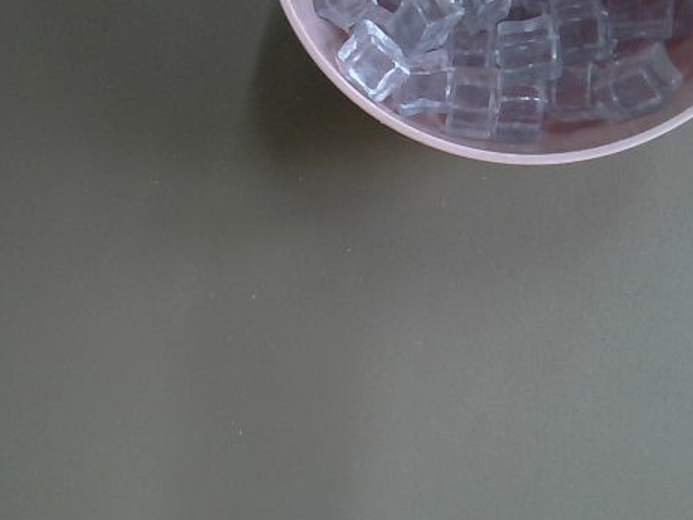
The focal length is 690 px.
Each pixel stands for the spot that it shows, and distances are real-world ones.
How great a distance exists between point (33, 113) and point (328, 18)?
0.173m

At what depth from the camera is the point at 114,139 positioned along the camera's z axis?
34.9 cm

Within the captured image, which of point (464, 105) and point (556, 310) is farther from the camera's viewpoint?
point (556, 310)

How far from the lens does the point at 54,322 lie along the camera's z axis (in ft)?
1.160

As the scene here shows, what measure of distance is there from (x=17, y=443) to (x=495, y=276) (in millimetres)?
258

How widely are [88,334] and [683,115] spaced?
0.287 metres

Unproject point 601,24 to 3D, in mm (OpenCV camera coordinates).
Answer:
(102, -95, 275)

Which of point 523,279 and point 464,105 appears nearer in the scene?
point 464,105

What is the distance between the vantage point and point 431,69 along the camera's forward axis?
11.28 inches

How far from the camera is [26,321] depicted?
35.5cm

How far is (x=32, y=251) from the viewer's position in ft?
1.160

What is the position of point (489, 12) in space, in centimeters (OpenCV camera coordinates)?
(5.8, -10.1, 27.8)

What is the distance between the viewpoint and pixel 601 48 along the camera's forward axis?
27.4cm

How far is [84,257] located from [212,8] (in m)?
0.144

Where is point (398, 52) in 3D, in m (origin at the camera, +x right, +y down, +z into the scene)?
(0.021, -0.085, 0.281)

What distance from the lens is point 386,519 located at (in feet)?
1.128

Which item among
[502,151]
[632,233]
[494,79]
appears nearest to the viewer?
[502,151]

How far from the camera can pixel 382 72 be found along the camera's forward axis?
0.278 metres

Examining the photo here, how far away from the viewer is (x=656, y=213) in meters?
0.332

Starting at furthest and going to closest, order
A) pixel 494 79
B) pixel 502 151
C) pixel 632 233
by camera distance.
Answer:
1. pixel 632 233
2. pixel 494 79
3. pixel 502 151

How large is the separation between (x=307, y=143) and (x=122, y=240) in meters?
0.107

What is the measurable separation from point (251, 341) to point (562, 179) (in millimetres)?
172
